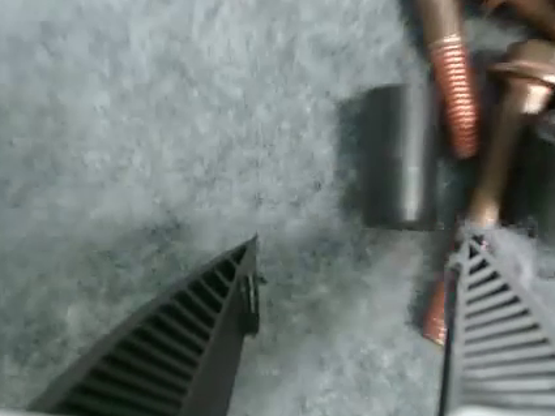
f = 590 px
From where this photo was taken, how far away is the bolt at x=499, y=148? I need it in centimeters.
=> 13.5 cm
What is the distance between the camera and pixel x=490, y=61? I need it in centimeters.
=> 14.4 cm
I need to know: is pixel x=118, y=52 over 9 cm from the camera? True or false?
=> True
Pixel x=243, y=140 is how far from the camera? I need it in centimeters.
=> 15.6 cm
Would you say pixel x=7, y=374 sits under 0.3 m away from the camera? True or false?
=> True
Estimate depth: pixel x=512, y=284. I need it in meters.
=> 0.105 m
